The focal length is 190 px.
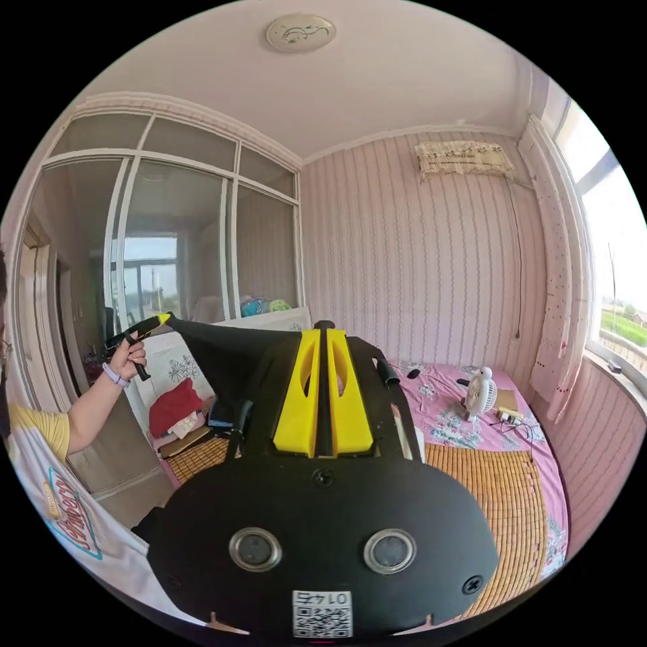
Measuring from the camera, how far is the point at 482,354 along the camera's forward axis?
1.397m

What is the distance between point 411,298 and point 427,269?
0.321 m

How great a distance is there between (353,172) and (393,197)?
1.864 ft

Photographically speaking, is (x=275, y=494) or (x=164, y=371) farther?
(x=164, y=371)

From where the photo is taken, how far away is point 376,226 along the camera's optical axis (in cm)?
169.3

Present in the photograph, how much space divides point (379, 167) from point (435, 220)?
0.839 meters

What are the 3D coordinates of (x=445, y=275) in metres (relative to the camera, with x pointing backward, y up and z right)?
(-1.463, 0.483, 1.134)

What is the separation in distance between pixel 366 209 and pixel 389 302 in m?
1.002

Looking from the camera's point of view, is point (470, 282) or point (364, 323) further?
point (364, 323)

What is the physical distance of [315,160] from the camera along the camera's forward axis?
1795mm

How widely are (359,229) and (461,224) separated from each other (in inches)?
39.85

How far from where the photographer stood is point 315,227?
2013 mm

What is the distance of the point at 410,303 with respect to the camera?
168.8 cm

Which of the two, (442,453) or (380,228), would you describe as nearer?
(442,453)

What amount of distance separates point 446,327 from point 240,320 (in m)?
1.811

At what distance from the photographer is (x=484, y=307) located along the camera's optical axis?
132.5 centimetres

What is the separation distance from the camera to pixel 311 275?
2.176 metres

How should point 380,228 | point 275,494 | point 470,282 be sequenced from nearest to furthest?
point 275,494, point 470,282, point 380,228

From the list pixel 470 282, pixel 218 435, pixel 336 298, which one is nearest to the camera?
pixel 218 435

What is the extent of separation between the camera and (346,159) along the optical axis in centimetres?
164.9

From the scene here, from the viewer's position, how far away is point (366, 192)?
64.82 inches

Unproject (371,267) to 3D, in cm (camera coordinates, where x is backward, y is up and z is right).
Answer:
(-182.1, 62.0, 51.0)

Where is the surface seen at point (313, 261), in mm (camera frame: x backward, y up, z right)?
(-2119, 790, -80)
